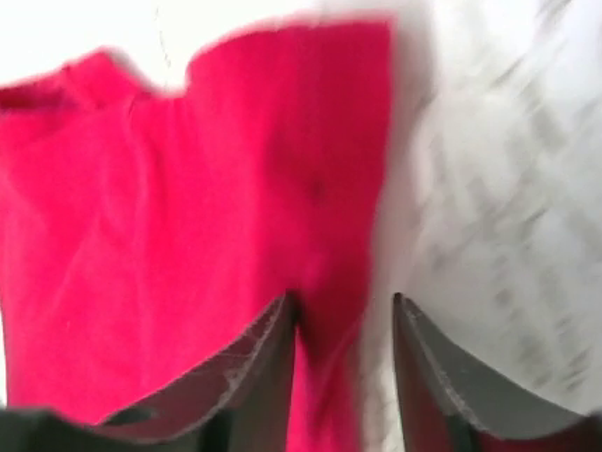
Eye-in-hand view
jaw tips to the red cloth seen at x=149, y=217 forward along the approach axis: 51 millimeters.
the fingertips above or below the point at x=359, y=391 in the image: Above.
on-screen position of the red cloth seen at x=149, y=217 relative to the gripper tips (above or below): Above.
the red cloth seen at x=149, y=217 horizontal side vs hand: Left.
